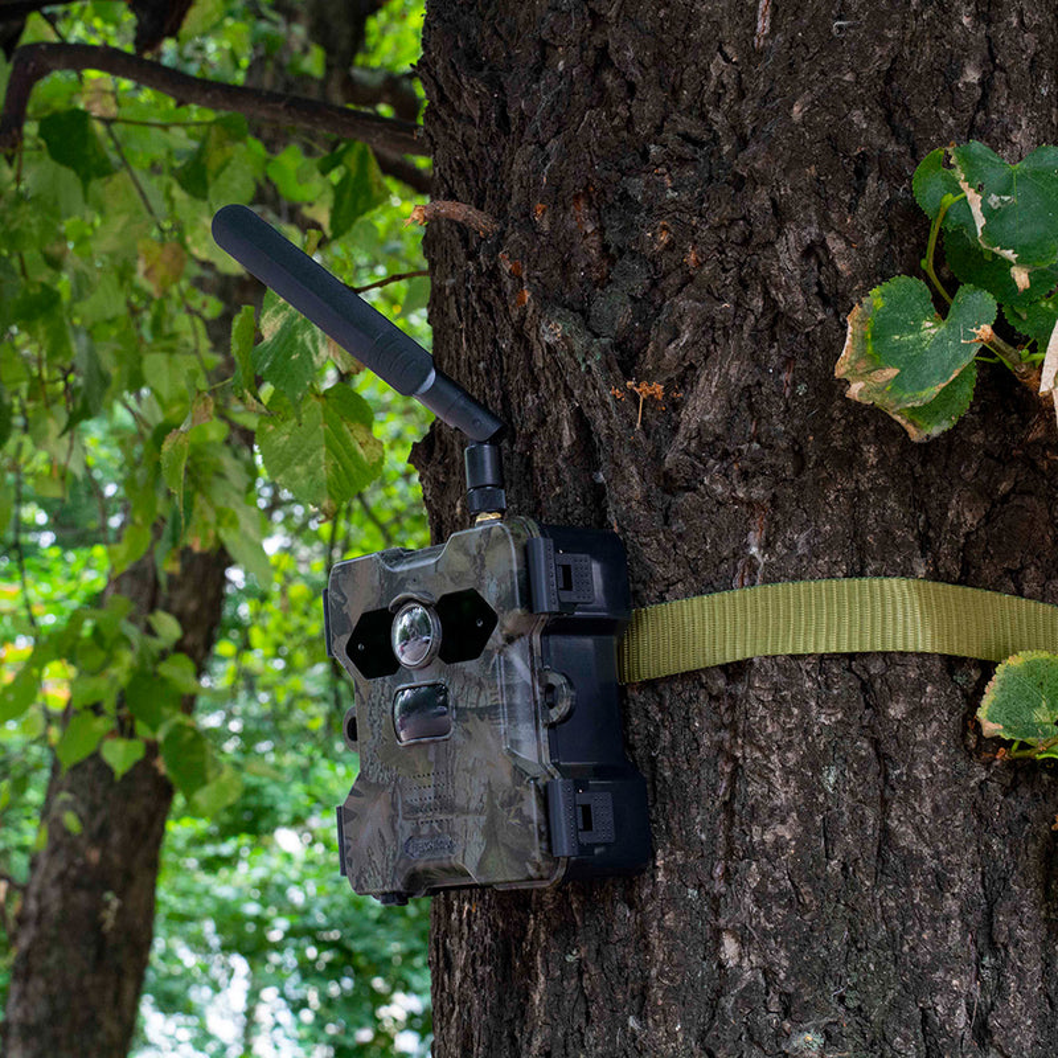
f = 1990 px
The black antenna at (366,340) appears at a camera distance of 74.3 cm.
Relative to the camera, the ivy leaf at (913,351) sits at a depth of 67.2 cm.
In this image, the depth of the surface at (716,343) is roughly 72.5 cm.
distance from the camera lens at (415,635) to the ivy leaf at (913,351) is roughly 20.0 cm
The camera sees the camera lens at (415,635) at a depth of 70.8 cm.
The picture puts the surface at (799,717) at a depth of 69.4 cm.
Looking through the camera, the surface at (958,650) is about 69.9 cm away.
